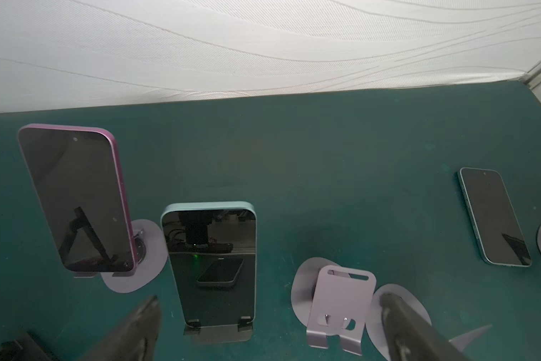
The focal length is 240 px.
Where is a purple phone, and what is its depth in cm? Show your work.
Location: (68, 154)
Edges: (41, 205), (123, 189)
Apparent size = sqrt((123 - 41)^2 + (205 - 189)^2) = 84 px
True size: about 7.6 cm
Depth = focal length * true size / apparent size = 240 * 7.6 / 84 = 21.7 cm
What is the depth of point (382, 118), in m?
0.454
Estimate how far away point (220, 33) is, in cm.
35.1
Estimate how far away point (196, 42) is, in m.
0.357
